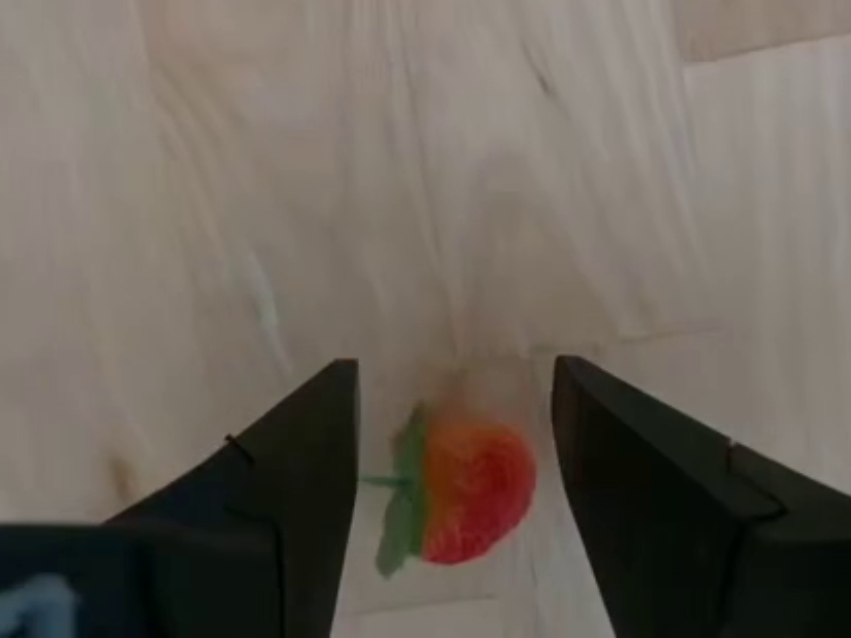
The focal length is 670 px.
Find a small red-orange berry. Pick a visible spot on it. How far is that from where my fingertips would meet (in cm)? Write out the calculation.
Where the fingertips would meet: at (454, 385), depth ≈ 10.9 cm
Small red-orange berry: at (472, 484), depth ≈ 11.6 cm
Ahead = object depth - fingertip depth = 11.6 - 10.9 = 0.7 cm
Right of the fingertips ≈ 0.4 cm
Down from the fingertips ≈ 1.9 cm
Total distance = √(ahead² + right² + down²) = √(0.7² + 0.4² + 1.9²) = 2.1 cm
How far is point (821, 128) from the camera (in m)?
0.115
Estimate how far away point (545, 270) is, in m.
0.121
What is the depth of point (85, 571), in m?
0.035
